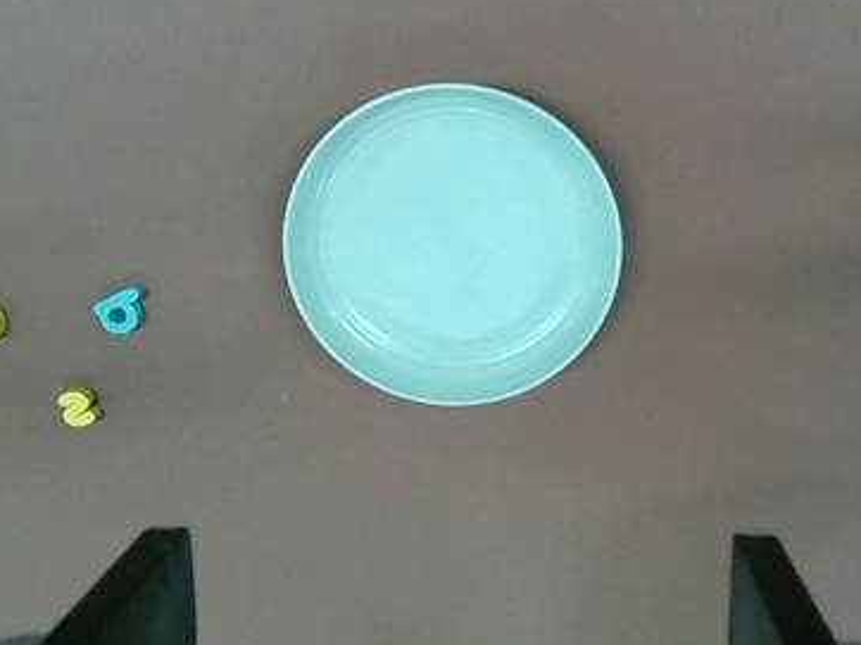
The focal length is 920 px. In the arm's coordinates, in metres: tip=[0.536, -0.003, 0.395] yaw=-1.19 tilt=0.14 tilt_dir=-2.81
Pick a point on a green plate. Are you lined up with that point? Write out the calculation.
Green plate: pixel (455, 222)
Going straight down, the gripper lands at: (510, 154)
Gap right in the picture ≈ -0.034 m
Gap up in the picture ≈ -0.041 m
Picture right, in the arm's axes = (cos(yaw), sin(yaw)) = (cos(-1.19), sin(-1.19)) = (0.372, -0.928)
Picture up, in the arm's axes = (-sin(yaw), cos(yaw)) = (0.928, 0.372)
Move = gap right × picture right + gap up × picture up = -0.034 × (0.372, -0.928) + (-0.041) × (0.928, 0.372) = (-0.051, 0.016) m
Goal = tip + move = (0.536, -0.003) + (-0.051, 0.016) = (0.485, 0.013) m
Distance to move = √((-0.051)² + 0.016²) = 0.053 m
Lined up (within 0.02 m)? 0.053 ≥ 0.02, so no
